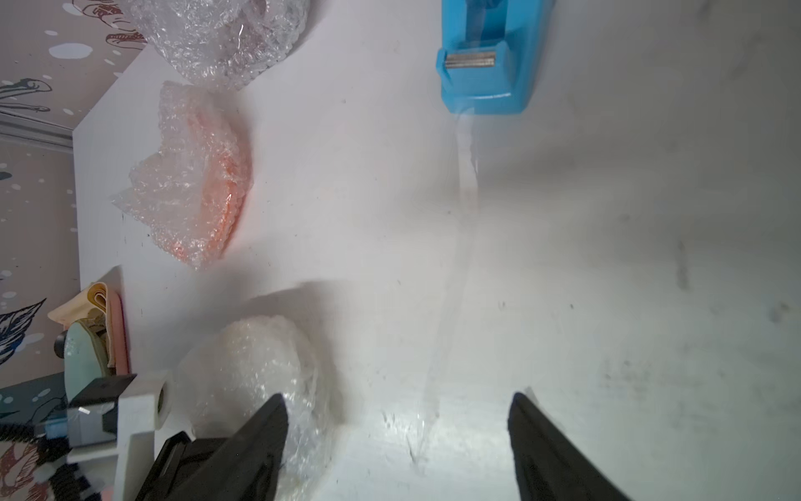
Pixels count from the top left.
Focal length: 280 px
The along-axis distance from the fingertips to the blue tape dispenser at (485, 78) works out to 10 cm.
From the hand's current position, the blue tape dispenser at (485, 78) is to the right.
